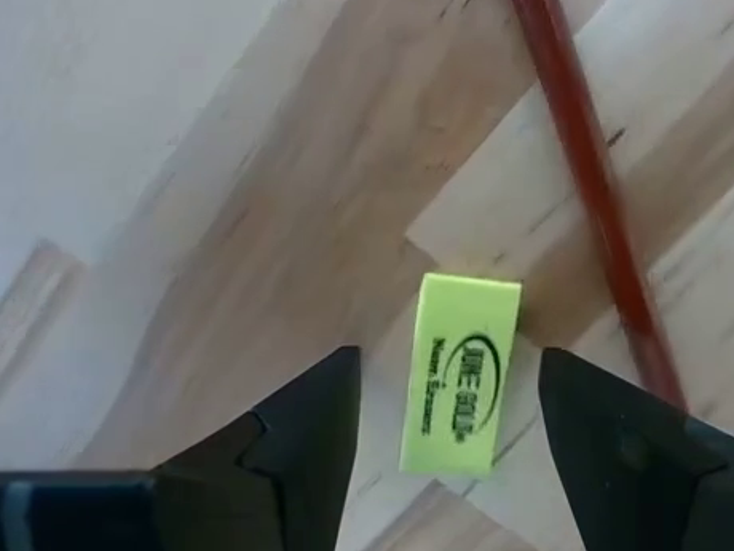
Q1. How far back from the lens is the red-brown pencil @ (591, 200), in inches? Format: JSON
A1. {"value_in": 3.9}

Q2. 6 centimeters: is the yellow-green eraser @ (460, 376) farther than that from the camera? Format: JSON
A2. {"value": true}

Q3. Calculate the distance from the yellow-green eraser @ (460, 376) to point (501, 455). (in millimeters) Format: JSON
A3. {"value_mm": 26}

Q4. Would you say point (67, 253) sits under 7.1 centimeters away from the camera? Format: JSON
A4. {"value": false}

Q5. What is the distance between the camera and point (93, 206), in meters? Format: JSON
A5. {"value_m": 0.108}

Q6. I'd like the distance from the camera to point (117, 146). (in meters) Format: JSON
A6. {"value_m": 0.104}

